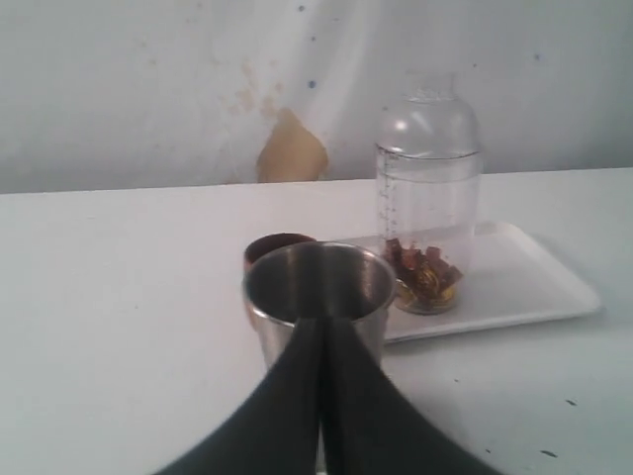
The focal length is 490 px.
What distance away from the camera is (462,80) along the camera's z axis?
73.9cm

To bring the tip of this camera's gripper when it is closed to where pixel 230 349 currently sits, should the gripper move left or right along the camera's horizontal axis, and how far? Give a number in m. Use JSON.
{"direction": "left", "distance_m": 0.075}

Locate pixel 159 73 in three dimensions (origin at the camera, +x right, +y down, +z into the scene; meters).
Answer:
(-0.232, -0.212, 0.731)

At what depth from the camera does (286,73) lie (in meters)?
0.733

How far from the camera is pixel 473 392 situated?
0.359 m

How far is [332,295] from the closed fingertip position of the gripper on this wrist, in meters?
0.221

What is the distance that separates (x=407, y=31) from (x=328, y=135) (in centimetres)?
19.2

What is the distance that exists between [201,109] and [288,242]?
0.402 m

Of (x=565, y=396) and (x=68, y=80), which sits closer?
(x=565, y=396)

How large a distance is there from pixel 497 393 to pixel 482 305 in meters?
0.114

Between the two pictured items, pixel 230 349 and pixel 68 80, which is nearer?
pixel 230 349

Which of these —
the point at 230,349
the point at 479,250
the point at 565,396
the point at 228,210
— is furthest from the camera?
the point at 228,210

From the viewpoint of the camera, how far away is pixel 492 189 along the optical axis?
0.714m

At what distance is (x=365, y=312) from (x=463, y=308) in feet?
0.559

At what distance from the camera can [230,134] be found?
2.565ft

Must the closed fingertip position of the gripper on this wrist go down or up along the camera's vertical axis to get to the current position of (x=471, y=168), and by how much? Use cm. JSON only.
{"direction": "up", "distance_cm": 7.0}

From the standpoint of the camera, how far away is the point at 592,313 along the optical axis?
0.436m

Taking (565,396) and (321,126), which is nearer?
(565,396)

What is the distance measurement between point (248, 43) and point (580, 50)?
484 millimetres

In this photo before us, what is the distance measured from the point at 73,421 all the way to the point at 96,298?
0.535 feet

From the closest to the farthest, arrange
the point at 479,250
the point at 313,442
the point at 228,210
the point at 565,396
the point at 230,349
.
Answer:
the point at 313,442
the point at 565,396
the point at 230,349
the point at 479,250
the point at 228,210

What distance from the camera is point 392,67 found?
728mm

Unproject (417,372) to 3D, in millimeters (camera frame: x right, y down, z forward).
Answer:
(79, 122, 380)

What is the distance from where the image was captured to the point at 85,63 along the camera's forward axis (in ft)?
2.369

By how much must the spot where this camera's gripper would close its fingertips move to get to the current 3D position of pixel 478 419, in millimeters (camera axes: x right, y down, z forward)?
(110, 107, 216)

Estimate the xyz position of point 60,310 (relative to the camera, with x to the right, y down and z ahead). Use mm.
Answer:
(-250, 93, 484)

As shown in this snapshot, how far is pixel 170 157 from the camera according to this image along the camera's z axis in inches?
31.50
